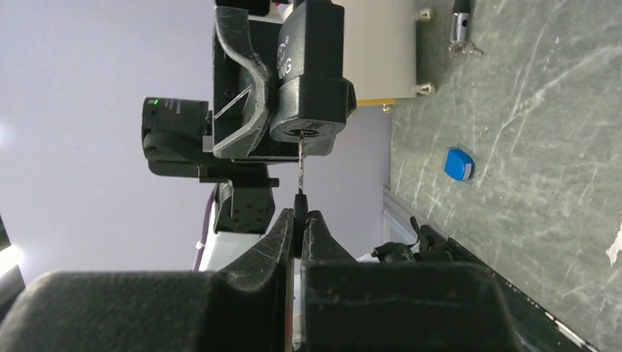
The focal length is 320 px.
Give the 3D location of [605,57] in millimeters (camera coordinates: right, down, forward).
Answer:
(283, -114, 298)

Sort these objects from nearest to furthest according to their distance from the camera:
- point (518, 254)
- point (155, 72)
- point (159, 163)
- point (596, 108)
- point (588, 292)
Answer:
point (159, 163)
point (596, 108)
point (588, 292)
point (518, 254)
point (155, 72)

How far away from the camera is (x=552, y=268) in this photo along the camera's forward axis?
1.256 ft

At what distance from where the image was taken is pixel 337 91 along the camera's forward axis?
123mm

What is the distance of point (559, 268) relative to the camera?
37.4 cm

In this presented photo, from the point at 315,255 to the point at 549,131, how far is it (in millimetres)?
399

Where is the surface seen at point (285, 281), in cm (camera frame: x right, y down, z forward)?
(-0.3, 1.3, 4.0)

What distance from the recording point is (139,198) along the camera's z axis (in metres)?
0.722

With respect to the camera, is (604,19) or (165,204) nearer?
(604,19)

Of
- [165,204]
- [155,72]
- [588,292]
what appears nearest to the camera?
[588,292]

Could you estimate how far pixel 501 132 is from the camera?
0.433 meters

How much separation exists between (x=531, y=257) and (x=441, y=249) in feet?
0.602

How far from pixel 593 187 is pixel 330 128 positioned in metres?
0.346

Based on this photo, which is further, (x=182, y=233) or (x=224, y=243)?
(x=182, y=233)

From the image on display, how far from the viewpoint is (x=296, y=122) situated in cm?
12.5

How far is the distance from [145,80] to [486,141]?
64.3cm

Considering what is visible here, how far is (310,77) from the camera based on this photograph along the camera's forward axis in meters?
0.119

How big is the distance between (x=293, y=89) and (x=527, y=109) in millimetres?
389

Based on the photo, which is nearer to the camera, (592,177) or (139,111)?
(592,177)

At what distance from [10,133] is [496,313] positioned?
0.866 metres

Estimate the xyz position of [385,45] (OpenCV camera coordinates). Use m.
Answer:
(0.120, -0.211, 0.512)

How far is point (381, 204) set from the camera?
86.1 centimetres

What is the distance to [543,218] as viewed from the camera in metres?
0.386
